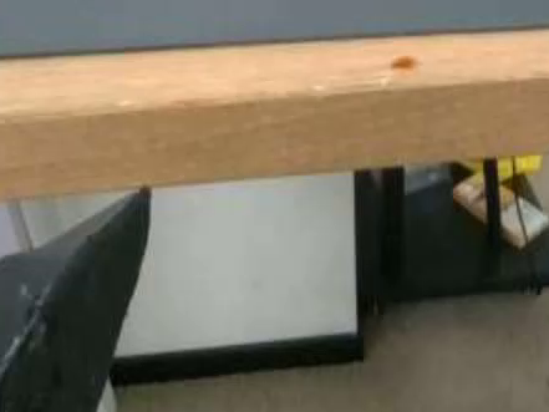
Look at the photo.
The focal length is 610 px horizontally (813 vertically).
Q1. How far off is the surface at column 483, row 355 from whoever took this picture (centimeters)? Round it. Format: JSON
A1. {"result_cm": 110}

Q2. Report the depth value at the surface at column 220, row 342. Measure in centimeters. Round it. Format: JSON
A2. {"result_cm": 114}

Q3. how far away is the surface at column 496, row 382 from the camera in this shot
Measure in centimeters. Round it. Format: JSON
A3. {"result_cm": 105}

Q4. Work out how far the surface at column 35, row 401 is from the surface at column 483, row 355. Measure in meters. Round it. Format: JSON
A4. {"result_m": 1.11}

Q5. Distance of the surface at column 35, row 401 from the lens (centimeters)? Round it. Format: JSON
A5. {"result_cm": 9}

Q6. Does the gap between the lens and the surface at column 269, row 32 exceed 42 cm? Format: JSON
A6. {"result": false}

